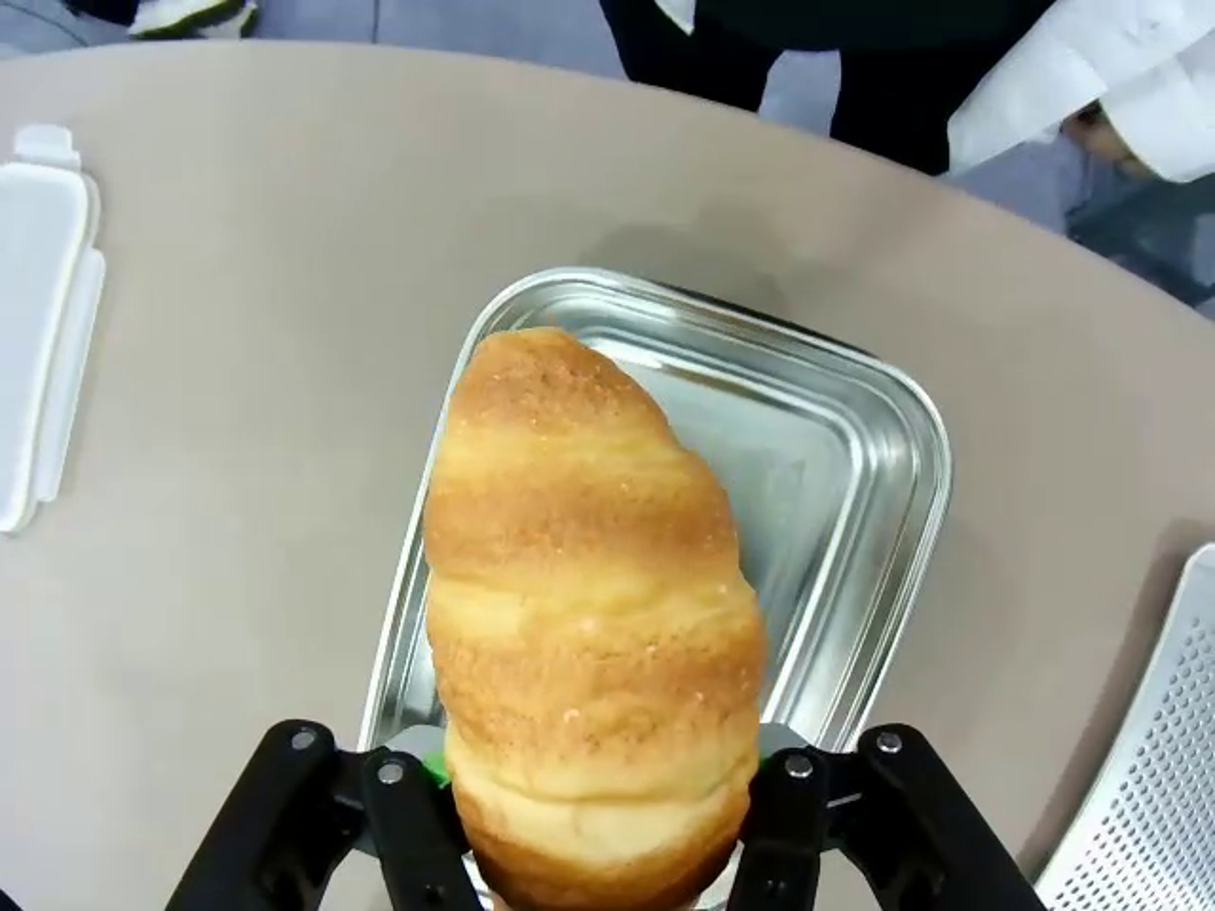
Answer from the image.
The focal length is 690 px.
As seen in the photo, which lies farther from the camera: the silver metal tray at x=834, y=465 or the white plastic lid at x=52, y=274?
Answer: white plastic lid
